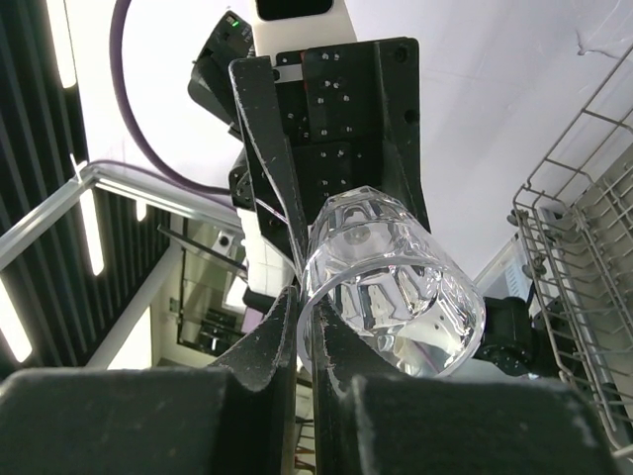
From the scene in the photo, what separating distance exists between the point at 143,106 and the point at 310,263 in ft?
2.419

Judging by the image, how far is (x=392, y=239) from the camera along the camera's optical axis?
13.7cm

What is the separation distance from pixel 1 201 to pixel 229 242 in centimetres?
209.9

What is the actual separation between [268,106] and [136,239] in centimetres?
426.3

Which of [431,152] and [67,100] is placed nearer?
[431,152]

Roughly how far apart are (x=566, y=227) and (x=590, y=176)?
87 mm

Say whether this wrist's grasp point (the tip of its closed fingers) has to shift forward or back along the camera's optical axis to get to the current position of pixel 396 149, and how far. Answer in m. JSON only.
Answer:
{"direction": "forward", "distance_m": 0.051}

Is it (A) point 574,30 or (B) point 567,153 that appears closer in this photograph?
(A) point 574,30

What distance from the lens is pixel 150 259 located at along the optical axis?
4.490 m

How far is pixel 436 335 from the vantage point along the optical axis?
144mm

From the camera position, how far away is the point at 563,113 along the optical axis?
2.016 feet

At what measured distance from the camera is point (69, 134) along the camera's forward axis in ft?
8.170

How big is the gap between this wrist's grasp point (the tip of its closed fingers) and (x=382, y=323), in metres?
0.032

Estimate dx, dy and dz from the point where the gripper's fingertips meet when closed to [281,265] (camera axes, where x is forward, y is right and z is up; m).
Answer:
(0.316, -0.038, -0.010)

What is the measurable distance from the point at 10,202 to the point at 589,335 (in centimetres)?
281.3

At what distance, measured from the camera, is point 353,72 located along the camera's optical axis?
202 millimetres

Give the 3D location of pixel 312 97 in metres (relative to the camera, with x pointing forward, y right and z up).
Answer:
(0.201, -0.002, 0.075)

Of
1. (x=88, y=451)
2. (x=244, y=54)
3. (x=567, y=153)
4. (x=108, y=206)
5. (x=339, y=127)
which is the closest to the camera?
(x=88, y=451)

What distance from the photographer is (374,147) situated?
0.212 meters

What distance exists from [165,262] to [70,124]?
7.777ft

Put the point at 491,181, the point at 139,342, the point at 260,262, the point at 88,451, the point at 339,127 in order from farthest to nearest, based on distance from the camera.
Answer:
the point at 139,342 → the point at 491,181 → the point at 260,262 → the point at 339,127 → the point at 88,451

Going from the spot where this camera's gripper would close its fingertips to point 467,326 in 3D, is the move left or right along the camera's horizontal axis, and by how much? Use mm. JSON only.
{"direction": "right", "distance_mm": 58}

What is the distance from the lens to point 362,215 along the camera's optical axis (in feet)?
0.520

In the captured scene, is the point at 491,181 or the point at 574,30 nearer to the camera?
the point at 574,30

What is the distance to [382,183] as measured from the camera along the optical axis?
0.218 m

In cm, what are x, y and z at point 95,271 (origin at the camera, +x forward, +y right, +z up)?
(339.0, -194.8, -27.3)

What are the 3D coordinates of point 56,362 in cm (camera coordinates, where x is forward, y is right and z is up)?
(326.9, -221.6, -104.1)
